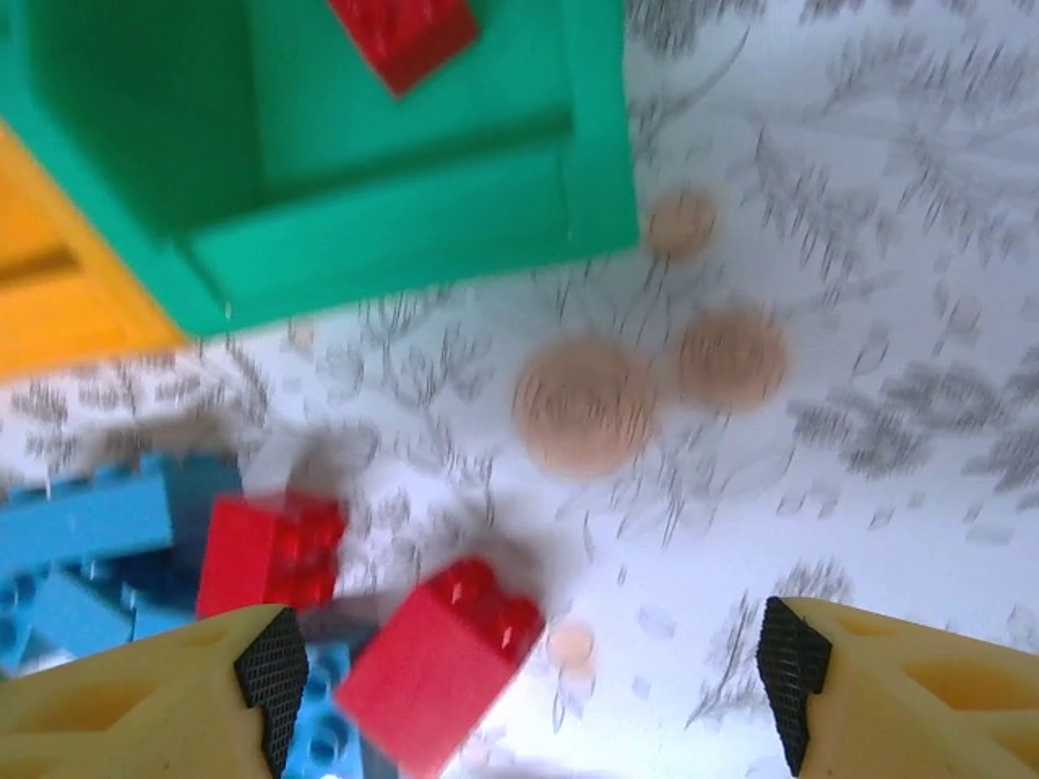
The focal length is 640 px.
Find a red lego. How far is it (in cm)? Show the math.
Pixel: (434, 669)
Opposite edges: (375, 745), (499, 589)
Size in the image = sqrt((499 - 375)**2 + (745 - 589)**2) = 199 px
Actual size ~ 4.7 cm
Distance from the camera = focal length * actual size / size in the image = 640 * 4.7 / 199 = 15.1 cm
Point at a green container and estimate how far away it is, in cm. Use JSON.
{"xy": [224, 137], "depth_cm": 18.2}
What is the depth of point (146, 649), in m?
0.07
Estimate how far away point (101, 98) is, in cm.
13.9
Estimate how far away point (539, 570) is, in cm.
17.6
